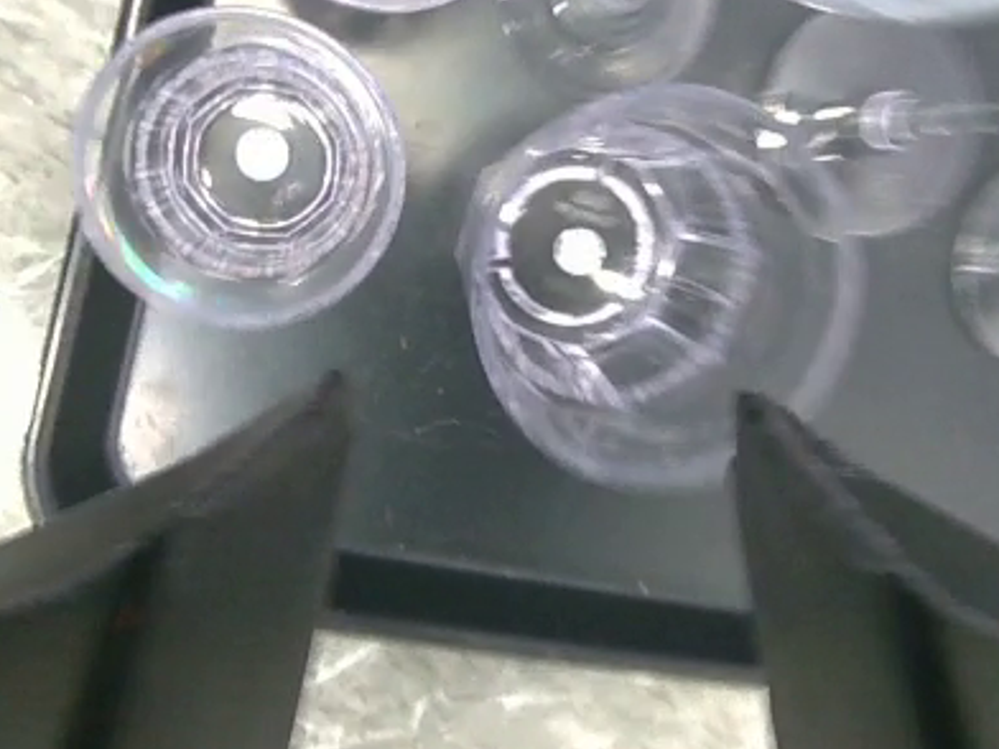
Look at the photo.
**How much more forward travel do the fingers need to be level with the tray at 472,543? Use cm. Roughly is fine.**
The tray at 472,543 is 5 centimeters ahead.

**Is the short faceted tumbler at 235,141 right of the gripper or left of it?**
left

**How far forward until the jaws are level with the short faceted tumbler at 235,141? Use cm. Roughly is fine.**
Still 11 centimeters.

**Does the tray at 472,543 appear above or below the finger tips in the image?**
The tray at 472,543 appears below the finger tips in the image.

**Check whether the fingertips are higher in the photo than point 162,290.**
No.

